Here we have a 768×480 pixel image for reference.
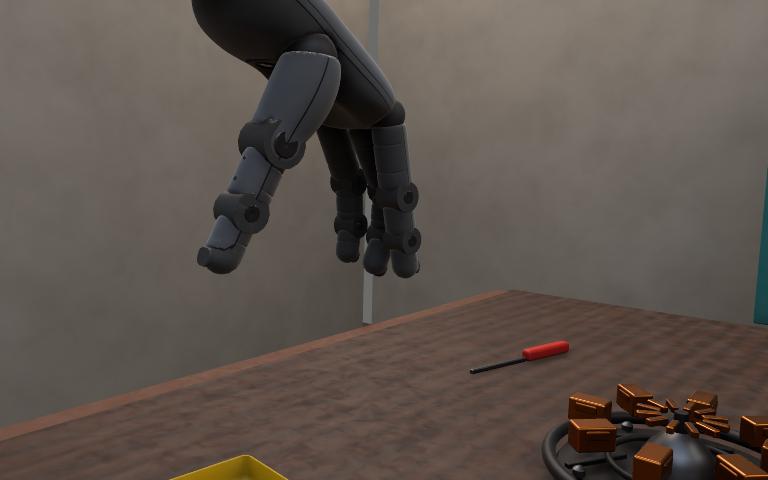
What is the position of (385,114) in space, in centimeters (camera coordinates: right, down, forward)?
(0.1, -6.5, 32.9)

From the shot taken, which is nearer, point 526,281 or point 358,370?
point 358,370

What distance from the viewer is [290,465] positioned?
2.483 ft

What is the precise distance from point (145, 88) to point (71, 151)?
0.369 meters

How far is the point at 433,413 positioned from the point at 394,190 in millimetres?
650

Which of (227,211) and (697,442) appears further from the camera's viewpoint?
(697,442)

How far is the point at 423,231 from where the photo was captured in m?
3.088

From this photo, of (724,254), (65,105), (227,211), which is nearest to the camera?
(227,211)

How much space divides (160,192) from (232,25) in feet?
7.535

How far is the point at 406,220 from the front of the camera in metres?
0.351

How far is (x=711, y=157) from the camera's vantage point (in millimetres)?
2275

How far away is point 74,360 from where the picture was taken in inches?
88.13

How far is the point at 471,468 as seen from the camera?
761mm

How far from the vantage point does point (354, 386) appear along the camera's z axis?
3.388 feet

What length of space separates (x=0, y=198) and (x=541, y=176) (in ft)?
6.563

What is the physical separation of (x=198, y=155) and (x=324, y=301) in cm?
102.9

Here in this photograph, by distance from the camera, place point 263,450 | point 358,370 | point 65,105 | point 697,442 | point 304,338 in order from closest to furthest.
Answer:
point 697,442 < point 263,450 < point 358,370 < point 65,105 < point 304,338

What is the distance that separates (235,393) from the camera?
3.242 ft

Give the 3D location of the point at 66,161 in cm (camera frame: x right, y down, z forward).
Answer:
(-107.7, -26.6, 215.4)

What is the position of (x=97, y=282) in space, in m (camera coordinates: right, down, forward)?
(-1.027, 0.152, 2.278)

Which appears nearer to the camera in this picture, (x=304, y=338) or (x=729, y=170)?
(x=729, y=170)

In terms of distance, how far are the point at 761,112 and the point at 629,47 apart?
527 millimetres

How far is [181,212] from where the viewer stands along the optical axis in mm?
2522
